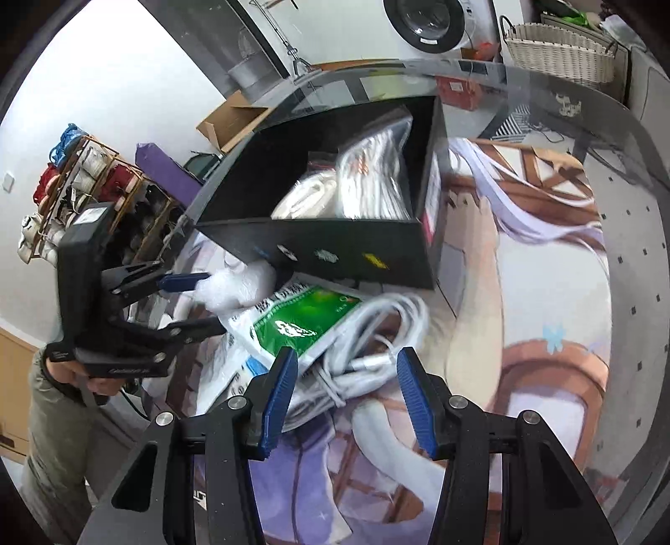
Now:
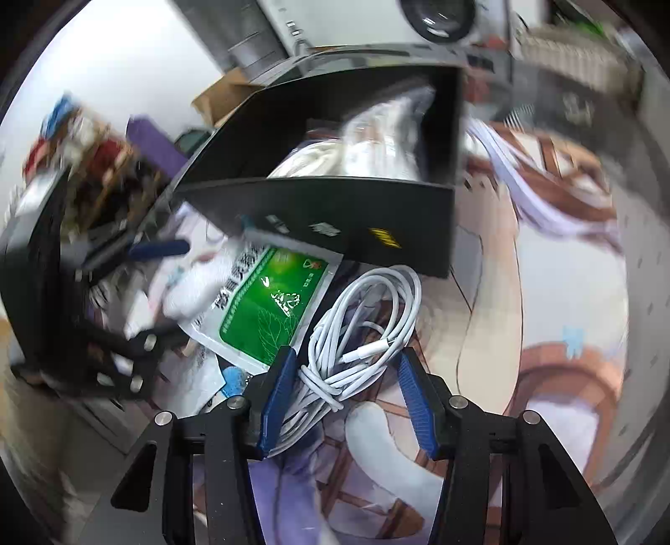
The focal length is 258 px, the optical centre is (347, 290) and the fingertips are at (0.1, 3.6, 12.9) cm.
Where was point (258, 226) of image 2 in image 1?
[270, 255]
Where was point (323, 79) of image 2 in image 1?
[317, 117]
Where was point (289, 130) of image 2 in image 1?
[292, 162]
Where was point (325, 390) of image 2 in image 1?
[333, 388]
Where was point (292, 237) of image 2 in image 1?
[300, 263]
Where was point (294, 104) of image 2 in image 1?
[294, 139]
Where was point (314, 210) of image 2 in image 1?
[316, 242]
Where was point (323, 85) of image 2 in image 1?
[317, 122]
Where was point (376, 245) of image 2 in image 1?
[369, 267]
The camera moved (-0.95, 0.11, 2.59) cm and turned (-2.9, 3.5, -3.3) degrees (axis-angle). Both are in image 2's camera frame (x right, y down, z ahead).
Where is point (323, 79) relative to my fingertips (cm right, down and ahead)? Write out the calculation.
Same point in image 1: (317, 117)
Lens distortion: too large to triangulate
Estimated depth ≈ 14.6 cm
Right of the camera ≈ -1.8 cm
Down from the camera ≈ -16.0 cm
Offset = (right, down, depth) − fingertips = (-1.8, -16.0, 14.6) − (0.1, 3.6, 12.9) = (-1.9, -19.6, 1.7) cm
Between the fingers? no
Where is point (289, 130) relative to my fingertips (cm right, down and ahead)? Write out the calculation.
Same point in image 1: (292, 162)
Lens distortion: too large to triangulate
Estimated depth ≈ 20.0 cm
Right of the camera ≈ -5.3 cm
Down from the camera ≈ -14.7 cm
Offset = (right, down, depth) − fingertips = (-5.3, -14.7, 20.0) − (0.1, 3.6, 12.9) = (-5.4, -18.3, 7.1) cm
Between the fingers? no
